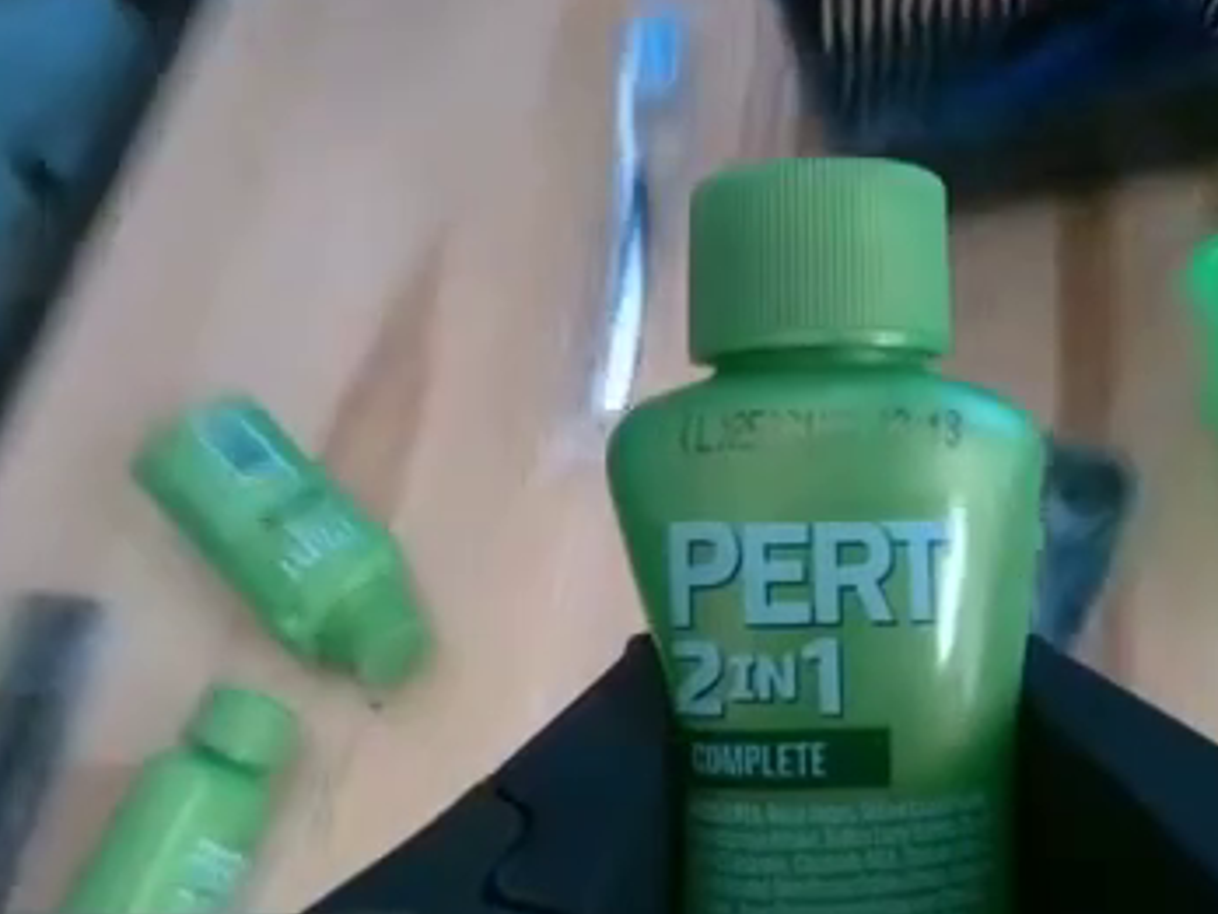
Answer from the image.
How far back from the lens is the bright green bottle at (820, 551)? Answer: It's 8.7cm away.
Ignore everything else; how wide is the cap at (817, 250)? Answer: Something like 2.1cm.
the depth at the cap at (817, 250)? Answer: The depth is 9.1cm.
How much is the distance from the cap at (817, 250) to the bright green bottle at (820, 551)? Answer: Approximately 2.4cm.
